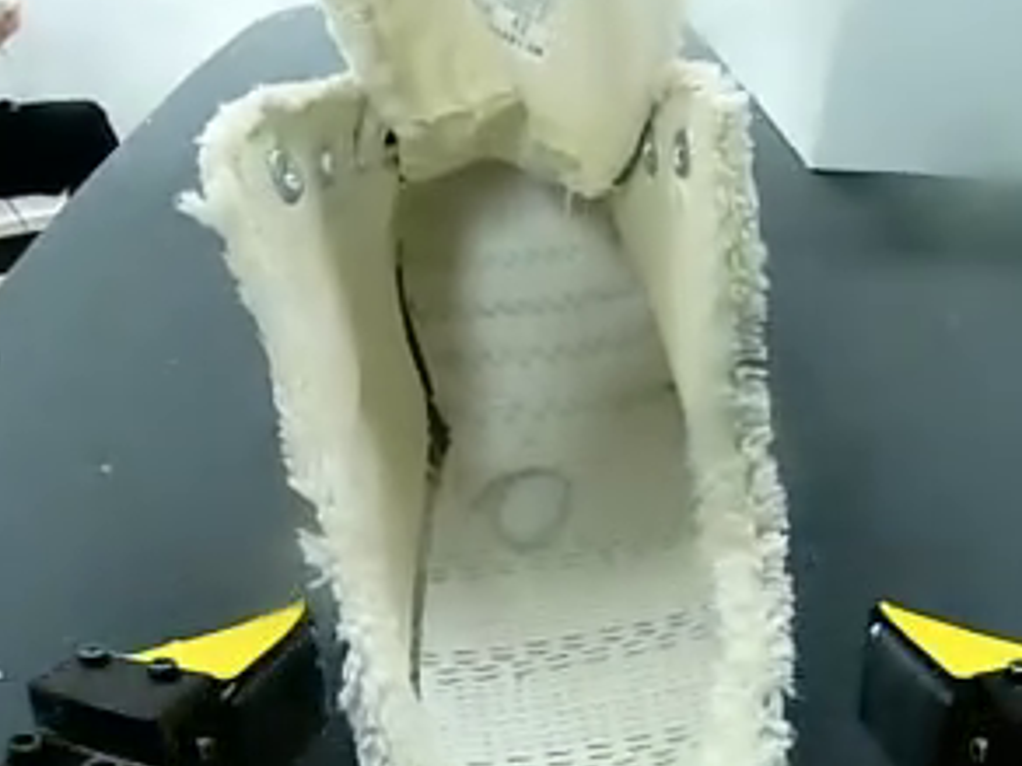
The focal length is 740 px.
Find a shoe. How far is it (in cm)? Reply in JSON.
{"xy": [526, 442], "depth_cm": 17.5}
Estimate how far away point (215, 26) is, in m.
1.365
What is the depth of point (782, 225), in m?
0.288
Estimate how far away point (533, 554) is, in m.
0.154
